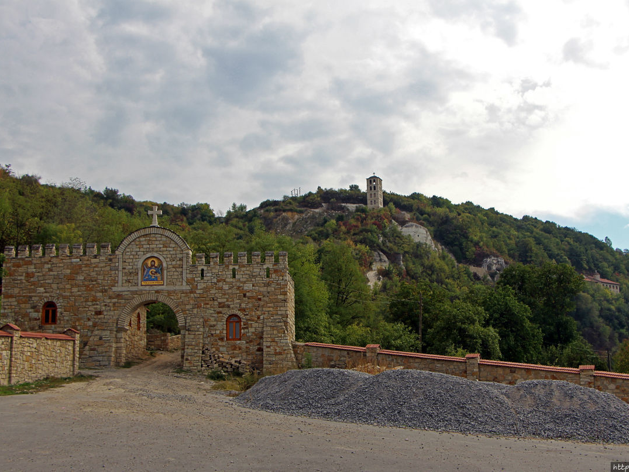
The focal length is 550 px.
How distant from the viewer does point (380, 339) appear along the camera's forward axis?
26004 millimetres

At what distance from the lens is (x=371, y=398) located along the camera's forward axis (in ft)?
43.6

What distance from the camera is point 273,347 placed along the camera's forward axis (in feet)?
70.1

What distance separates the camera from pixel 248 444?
9.66 m

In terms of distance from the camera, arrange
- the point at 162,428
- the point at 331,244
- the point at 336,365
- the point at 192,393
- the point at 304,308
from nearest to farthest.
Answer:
the point at 162,428 → the point at 192,393 → the point at 336,365 → the point at 304,308 → the point at 331,244

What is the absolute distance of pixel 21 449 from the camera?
910 centimetres

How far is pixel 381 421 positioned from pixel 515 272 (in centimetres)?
3348

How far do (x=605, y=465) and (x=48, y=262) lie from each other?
21059 mm

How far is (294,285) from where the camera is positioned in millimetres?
26733

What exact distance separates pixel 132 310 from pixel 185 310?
7.13 ft

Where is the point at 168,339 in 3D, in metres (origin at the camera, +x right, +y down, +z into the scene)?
(-7.40, 5.26, 28.30)

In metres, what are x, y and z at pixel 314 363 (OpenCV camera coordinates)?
(0.01, 4.81, 20.77)

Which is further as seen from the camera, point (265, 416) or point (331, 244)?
point (331, 244)

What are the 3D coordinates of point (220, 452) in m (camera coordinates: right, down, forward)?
(-1.53, 3.56, 9.08)

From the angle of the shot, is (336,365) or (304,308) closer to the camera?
(336,365)

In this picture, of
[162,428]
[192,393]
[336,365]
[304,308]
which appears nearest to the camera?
[162,428]

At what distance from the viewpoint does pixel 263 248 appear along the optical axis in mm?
32270

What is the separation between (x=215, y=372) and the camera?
21.3 m

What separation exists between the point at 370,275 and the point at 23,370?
57721 mm

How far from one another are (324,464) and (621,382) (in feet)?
35.4

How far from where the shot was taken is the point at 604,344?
62417 mm

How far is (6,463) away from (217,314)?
1373 cm
